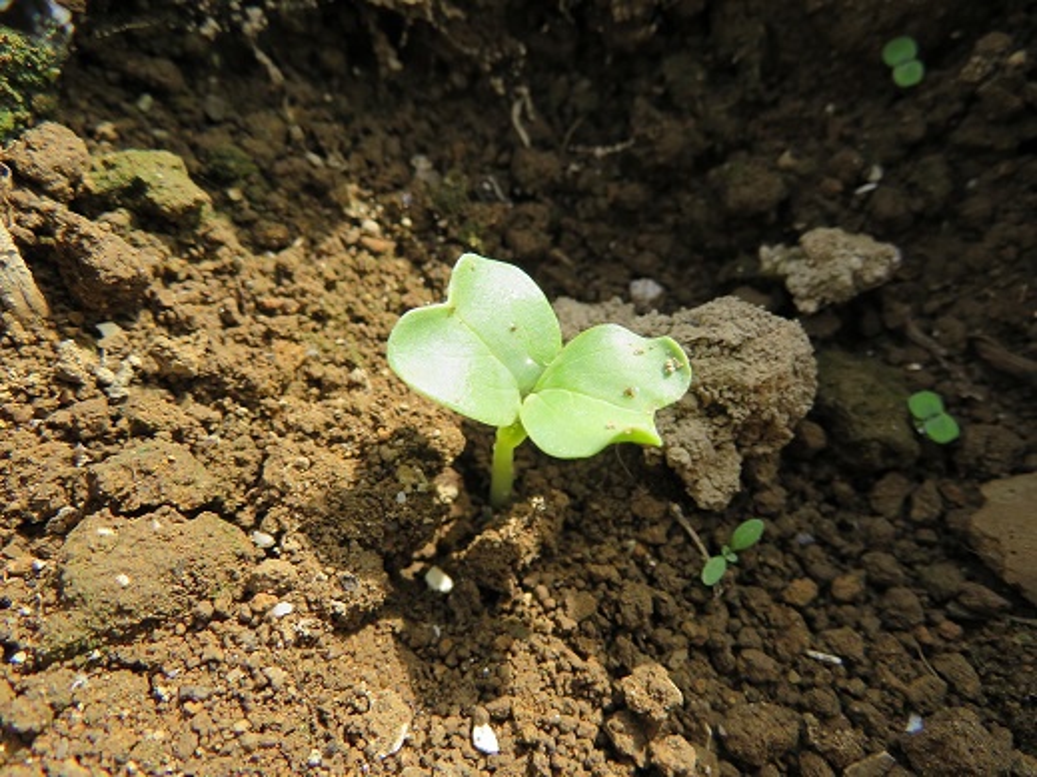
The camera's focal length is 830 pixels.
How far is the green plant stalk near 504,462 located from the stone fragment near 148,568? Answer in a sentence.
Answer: The Euclidean distance from the green plant stalk near 504,462 to the stone fragment near 148,568 measures 6.3 centimeters.
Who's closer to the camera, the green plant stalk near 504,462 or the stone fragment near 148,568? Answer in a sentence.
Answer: When the green plant stalk near 504,462 and the stone fragment near 148,568 are compared by distance to the camera, the closer is the stone fragment.
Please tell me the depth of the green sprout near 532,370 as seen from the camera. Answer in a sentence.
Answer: From where the picture was taken, the green sprout near 532,370 is about 14.5 centimeters away.
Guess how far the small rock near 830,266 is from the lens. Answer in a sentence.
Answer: Along the camera's viewing axis, the small rock near 830,266 is 17.6 centimeters out.
